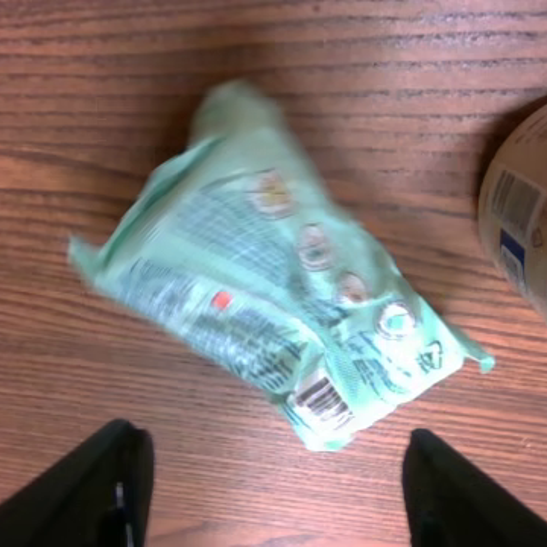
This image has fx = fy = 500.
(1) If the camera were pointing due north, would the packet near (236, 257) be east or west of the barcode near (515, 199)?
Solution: West.
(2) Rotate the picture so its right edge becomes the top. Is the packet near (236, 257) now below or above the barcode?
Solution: Below.
